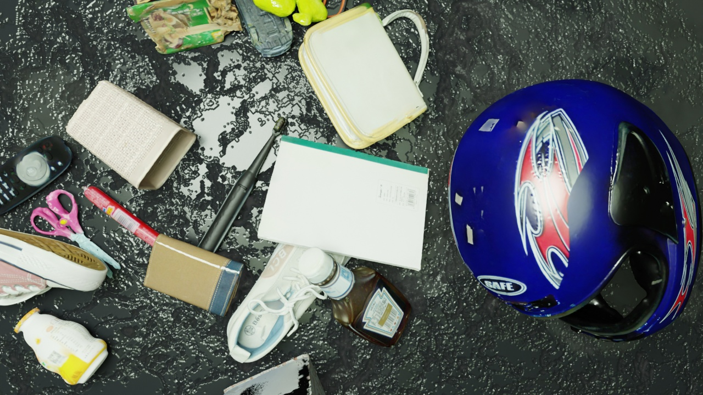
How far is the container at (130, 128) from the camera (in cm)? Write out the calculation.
Edge pixels: (84, 100), (175, 167)
Actual size parallel to the image plane ≈ 14.0 cm
Apparent size = √((175 − 84)² + (167 − 100)²) = 113 px
Focal length ≈ 500 px
Distance = focal length × actual size ÷ apparent size = 500 × 14.0 ÷ 113 = 61.9 cm
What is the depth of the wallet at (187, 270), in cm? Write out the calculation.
Edge pixels: (149, 259), (236, 291)
Actual size parallel to the image plane ≈ 12.0 cm
Apparent size = √((236 − 149)² + (291 − 259)²) = 93 px
Distance = focal length × actual size ÷ apparent size = 500 × 12.0 ÷ 93 = 64.5 cm
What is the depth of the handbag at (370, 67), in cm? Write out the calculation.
Edge pixels: (363, 3), (363, 148)
Actual size parallel to the image plane ≈ 19.2 cm
Apparent size = 148 − 3 = 145 px
Distance = focal length × actual size ÷ apparent size = 500 × 19.2 ÷ 145 = 66.2 cm
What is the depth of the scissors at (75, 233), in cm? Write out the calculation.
Edge pixels: (30, 220), (119, 264)
Actual size parallel to the image plane ≈ 13.0 cm
Apparent size = √((119 − 30)² + (264 − 220)²) = 99 px
Distance = focal length × actual size ÷ apparent size = 500 × 13.0 ÷ 99 = 65.7 cm
